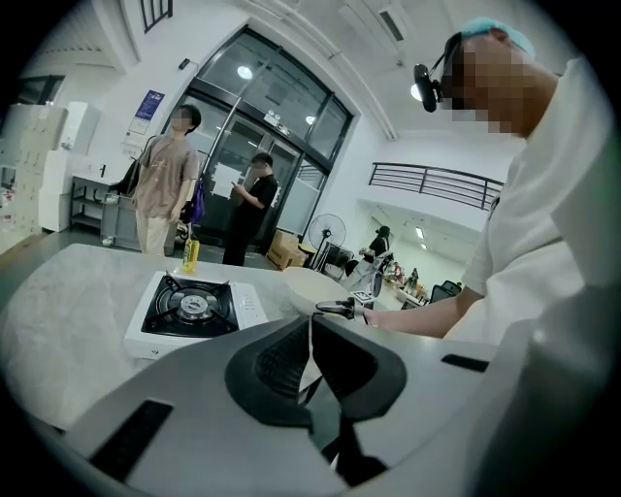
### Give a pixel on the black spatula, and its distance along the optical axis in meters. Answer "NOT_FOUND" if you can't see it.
NOT_FOUND

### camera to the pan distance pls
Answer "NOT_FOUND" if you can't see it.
about 0.70 m

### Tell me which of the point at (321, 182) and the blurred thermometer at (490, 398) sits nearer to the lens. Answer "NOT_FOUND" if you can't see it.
NOT_FOUND

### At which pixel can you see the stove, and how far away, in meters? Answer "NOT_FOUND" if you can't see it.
(190, 310), 0.27 m

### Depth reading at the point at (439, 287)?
about 1.69 m

